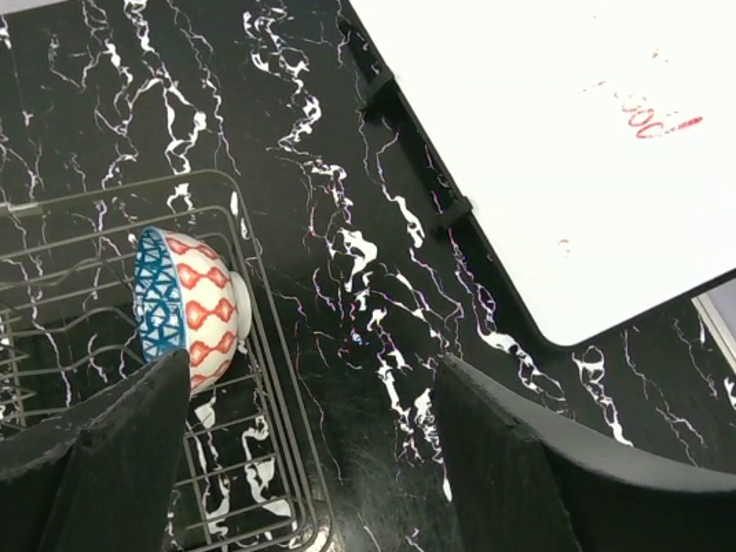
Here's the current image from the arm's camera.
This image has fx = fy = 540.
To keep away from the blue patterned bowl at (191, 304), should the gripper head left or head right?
right
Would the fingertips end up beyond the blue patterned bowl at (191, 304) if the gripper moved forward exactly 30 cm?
yes
